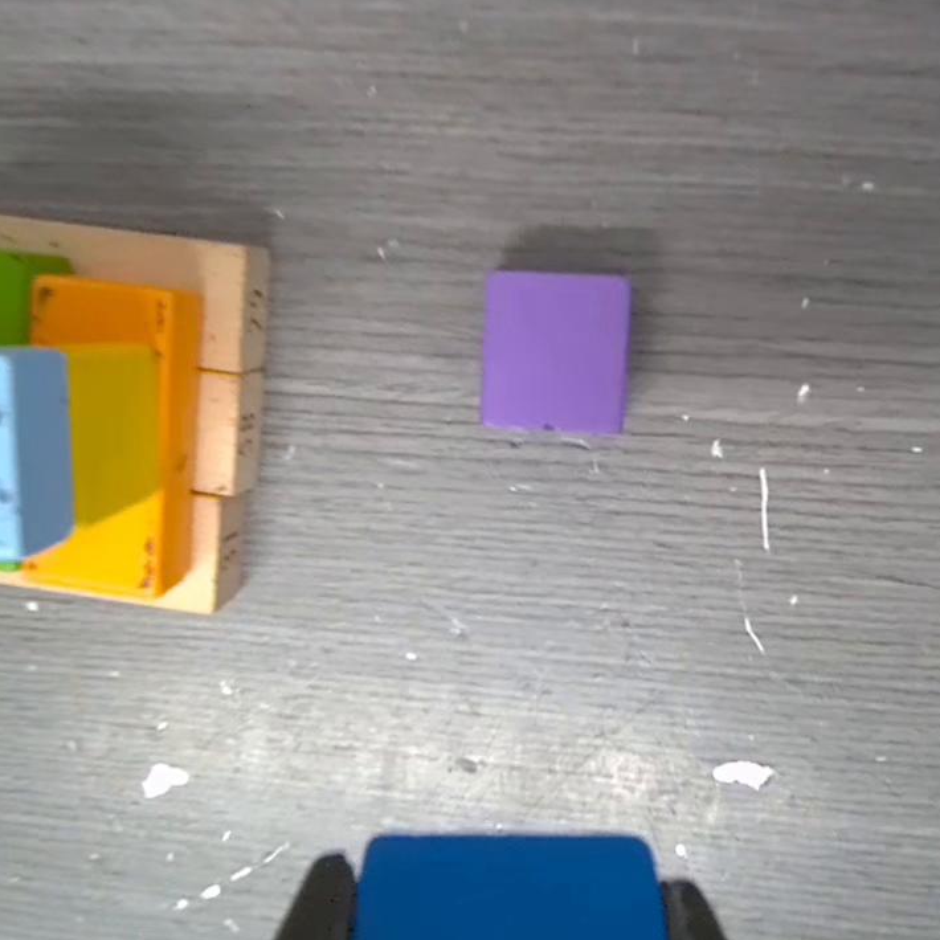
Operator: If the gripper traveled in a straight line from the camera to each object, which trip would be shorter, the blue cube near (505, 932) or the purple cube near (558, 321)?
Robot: the blue cube
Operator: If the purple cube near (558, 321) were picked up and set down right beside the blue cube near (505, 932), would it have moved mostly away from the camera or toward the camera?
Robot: toward the camera
